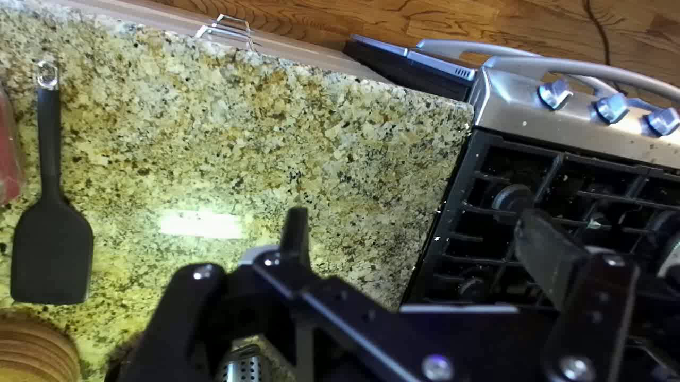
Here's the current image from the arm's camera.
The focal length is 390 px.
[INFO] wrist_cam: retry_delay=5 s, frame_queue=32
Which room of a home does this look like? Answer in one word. Kitchen
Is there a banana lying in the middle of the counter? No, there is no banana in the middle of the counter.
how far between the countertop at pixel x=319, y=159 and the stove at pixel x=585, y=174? Approximately 0.486 m.
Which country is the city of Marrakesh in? Marrakesh is in Morocco.
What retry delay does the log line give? The log line gives a retry delay of 5 s.
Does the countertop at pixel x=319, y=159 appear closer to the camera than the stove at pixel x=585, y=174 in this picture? yep
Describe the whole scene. The camera looks down on a speckled stone surface with a dark flat-bladed utensil on the left and a round brown object in the lower left corner. To the right is a gas range with black grates and silver knobs, and a wooden floor shows along the top. Black parts of a gripper fill much of the bottom of the view.
